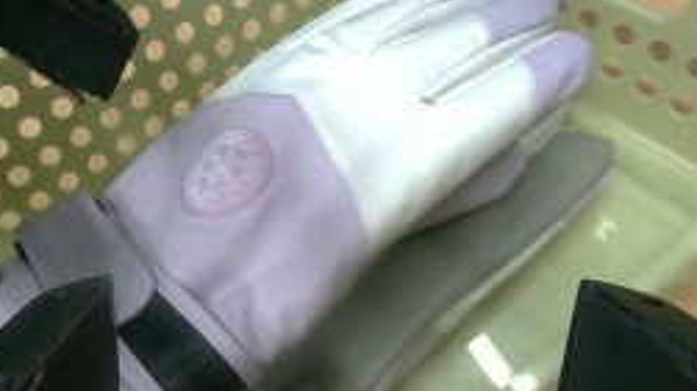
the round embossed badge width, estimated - 29 millimetres
